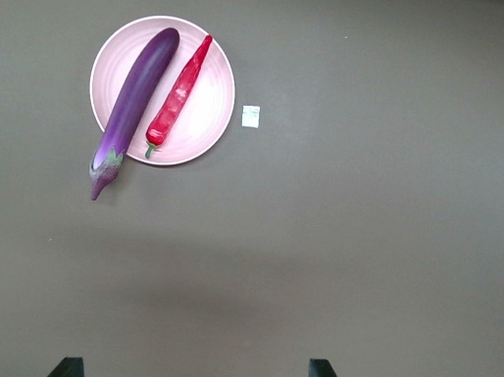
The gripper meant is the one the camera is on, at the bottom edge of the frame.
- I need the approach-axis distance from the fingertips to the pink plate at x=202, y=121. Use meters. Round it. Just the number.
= 0.40
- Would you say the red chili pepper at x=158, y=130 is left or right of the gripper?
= left
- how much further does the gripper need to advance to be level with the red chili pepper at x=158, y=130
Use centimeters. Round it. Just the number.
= 37
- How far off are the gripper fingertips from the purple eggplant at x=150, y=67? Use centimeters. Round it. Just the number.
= 44
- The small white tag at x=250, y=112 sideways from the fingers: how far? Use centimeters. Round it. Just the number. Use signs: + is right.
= +5
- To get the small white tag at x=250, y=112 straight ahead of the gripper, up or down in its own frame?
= up
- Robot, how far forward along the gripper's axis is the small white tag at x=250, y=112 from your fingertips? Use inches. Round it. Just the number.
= 16
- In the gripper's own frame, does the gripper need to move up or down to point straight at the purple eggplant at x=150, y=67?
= up
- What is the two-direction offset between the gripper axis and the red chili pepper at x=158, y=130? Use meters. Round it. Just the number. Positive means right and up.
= -0.08, +0.16
